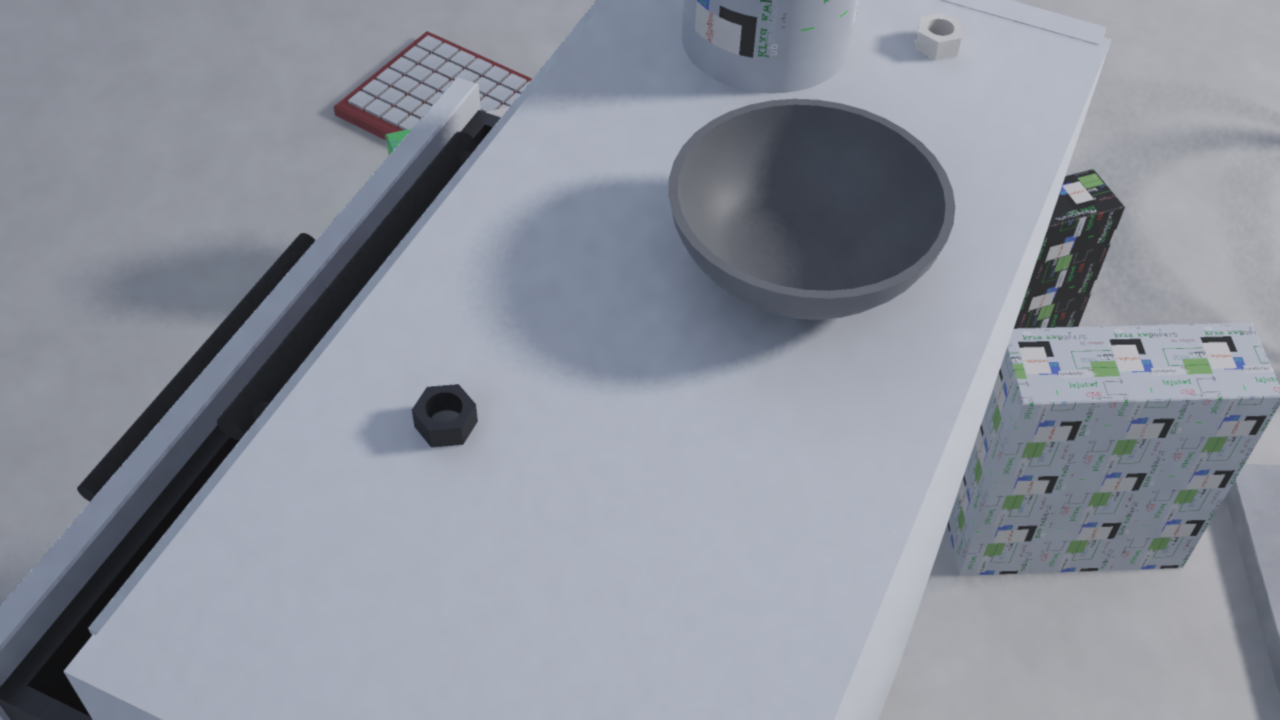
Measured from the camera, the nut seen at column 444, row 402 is 0.418 metres away.
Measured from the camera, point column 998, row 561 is 0.962 metres away.
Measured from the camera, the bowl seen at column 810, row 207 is 0.473 metres away.
